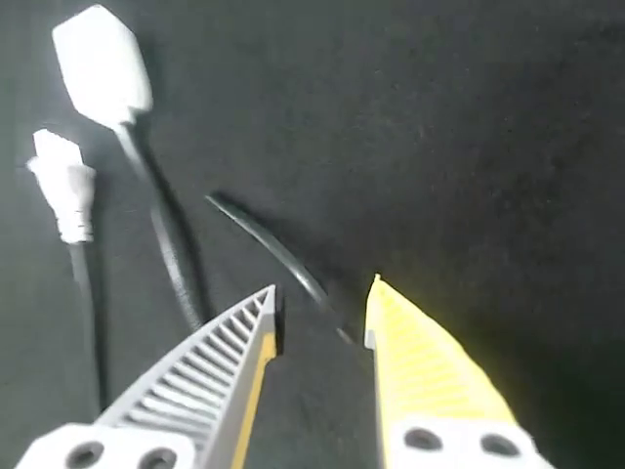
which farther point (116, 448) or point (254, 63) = point (254, 63)
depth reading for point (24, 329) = 20.5 cm
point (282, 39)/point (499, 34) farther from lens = point (282, 39)
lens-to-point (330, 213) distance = 17.5 cm
